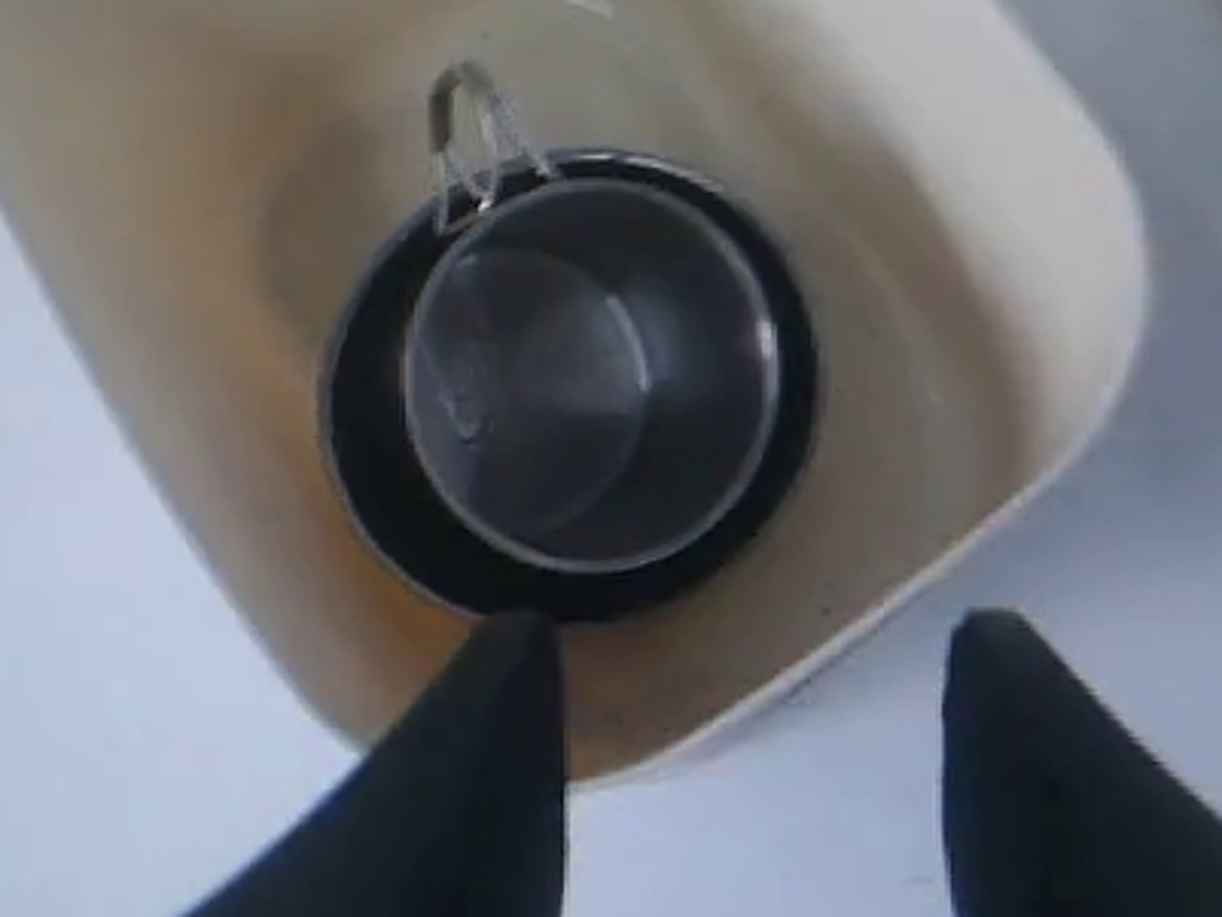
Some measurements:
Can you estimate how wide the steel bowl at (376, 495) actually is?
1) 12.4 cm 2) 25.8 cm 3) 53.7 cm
1) 12.4 cm
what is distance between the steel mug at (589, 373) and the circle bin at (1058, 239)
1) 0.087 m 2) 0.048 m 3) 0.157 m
3) 0.157 m
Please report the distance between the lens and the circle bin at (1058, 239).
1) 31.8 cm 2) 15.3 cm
1) 31.8 cm
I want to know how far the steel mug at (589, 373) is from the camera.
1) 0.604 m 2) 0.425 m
2) 0.425 m
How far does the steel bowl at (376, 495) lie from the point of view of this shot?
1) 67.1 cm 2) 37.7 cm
2) 37.7 cm
